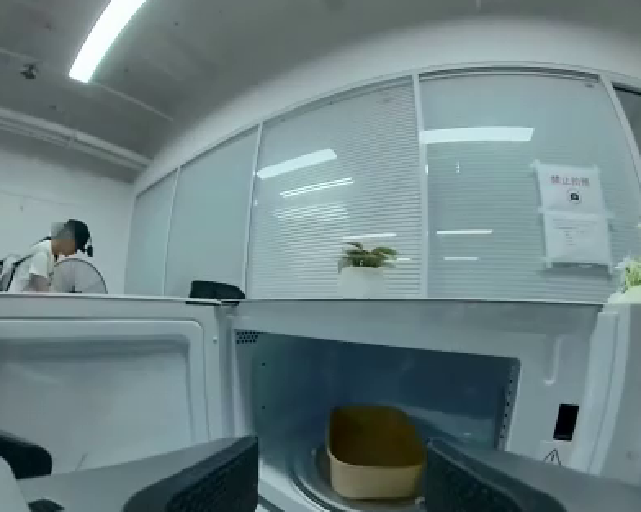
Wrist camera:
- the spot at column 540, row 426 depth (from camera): 0.09m.
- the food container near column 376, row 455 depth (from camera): 0.26m.
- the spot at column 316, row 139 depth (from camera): 1.55m.
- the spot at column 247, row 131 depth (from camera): 1.89m.
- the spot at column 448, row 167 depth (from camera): 1.13m.
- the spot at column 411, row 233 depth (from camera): 1.13m.
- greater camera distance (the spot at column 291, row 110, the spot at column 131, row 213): The spot at column 131, row 213.
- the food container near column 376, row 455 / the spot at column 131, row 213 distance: 3.68m.
